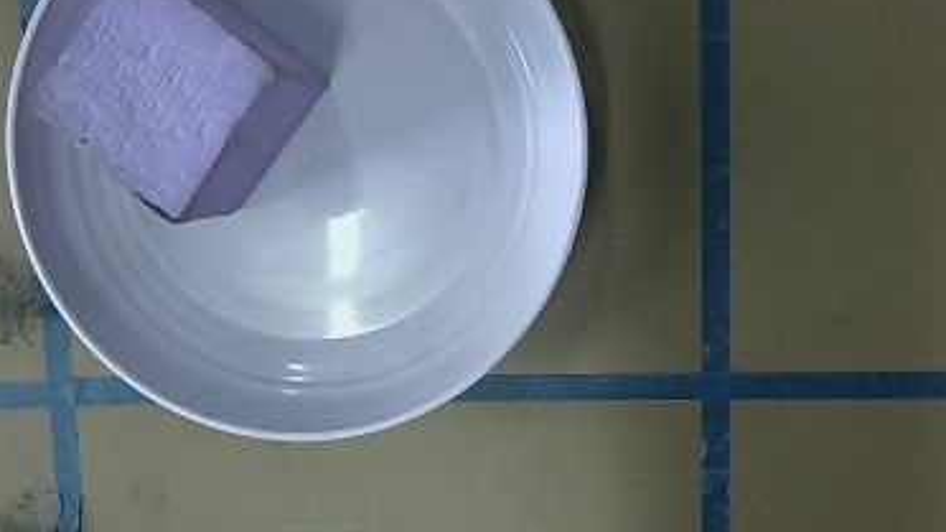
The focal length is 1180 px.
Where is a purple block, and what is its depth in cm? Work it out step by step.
Position in the image: (174, 87)
Edges: (87, 20), (268, 165)
Apparent size = √((268 − 87)² + (165 − 20)²) = 232 px
Real size ≈ 7.6 cm
Distance from the camera = focal length × real size ÷ apparent size = 1180 × 7.6 ÷ 232 = 38.7 cm
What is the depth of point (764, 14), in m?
0.401
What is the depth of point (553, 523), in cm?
42.8
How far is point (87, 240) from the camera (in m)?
0.420
